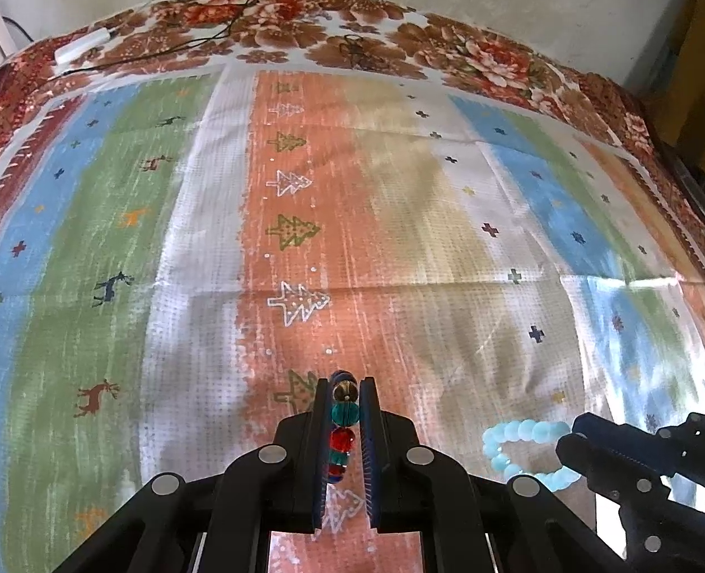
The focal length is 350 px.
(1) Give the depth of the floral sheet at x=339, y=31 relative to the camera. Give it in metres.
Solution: About 0.584 metres.
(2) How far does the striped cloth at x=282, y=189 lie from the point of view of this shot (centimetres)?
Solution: It's roughly 30.2 centimetres from the lens.
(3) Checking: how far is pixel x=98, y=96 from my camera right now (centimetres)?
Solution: 36.9 centimetres, roughly.
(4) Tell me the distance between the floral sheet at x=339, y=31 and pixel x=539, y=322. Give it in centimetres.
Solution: It's about 68.0 centimetres.
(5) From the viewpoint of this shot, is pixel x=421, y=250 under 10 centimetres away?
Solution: Nope.
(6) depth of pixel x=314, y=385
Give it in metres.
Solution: I'd say 0.206 metres.
